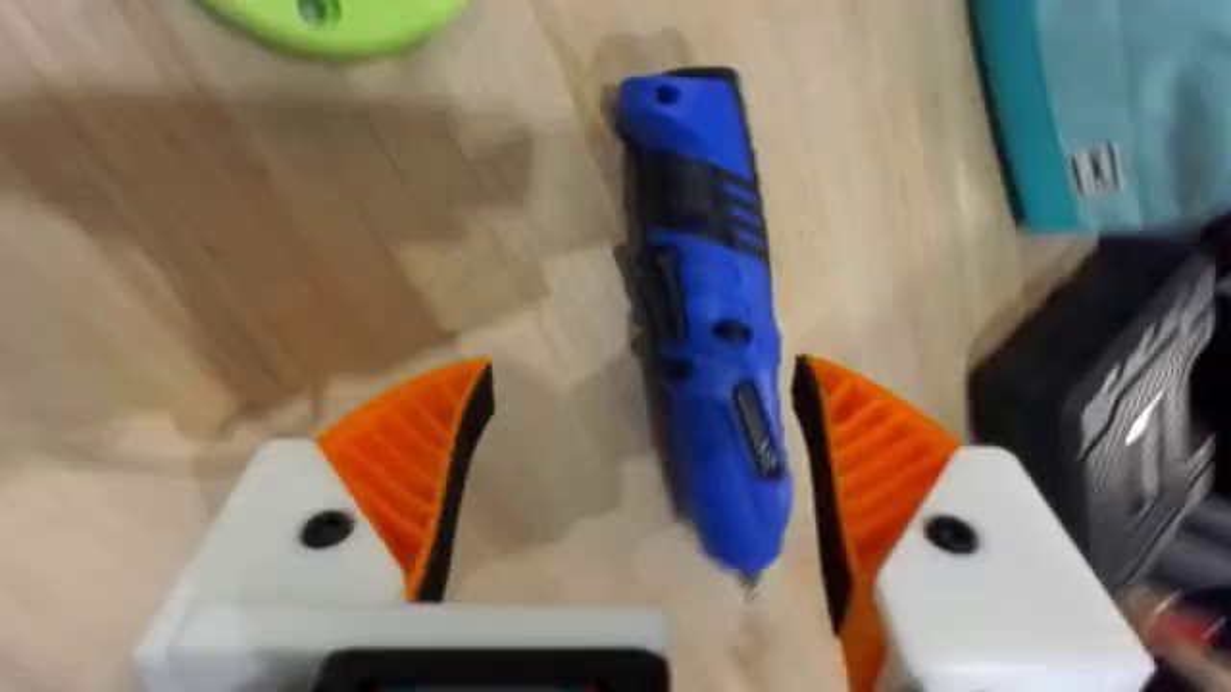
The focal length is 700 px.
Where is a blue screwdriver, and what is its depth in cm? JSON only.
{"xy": [699, 247], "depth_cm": 23.7}
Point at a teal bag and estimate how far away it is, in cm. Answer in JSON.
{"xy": [1105, 68], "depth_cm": 31.5}
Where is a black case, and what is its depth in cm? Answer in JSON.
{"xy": [1080, 391], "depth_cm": 37.5}
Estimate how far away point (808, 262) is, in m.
0.316
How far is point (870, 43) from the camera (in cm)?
29.9
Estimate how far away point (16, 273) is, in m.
0.167
